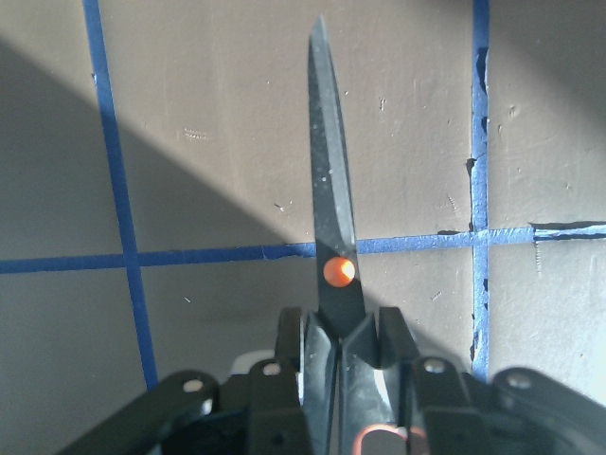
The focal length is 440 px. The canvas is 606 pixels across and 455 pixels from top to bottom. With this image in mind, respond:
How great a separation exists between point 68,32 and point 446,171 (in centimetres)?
25.1

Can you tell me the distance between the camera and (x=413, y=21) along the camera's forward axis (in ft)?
0.870

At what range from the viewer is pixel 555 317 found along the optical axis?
0.288 metres

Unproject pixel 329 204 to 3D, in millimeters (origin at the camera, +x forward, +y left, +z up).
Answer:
(145, -8, 7)

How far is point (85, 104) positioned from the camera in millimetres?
277

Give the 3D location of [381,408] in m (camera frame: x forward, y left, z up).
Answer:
(0.136, -0.023, -0.057)

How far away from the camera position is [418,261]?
28.5cm

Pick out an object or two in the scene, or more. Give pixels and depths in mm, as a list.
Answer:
- dark blade [331, 219]: 145 mm

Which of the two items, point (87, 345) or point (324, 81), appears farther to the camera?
point (87, 345)

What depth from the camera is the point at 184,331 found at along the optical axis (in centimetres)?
29.8

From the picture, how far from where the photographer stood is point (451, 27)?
266 millimetres

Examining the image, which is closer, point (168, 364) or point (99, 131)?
point (99, 131)

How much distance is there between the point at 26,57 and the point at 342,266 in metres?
0.259

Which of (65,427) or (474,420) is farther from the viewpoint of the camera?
(65,427)

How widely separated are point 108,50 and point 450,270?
0.256 metres

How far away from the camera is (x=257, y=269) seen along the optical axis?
0.949ft

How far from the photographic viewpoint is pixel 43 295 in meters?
0.299

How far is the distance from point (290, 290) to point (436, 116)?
0.144 metres
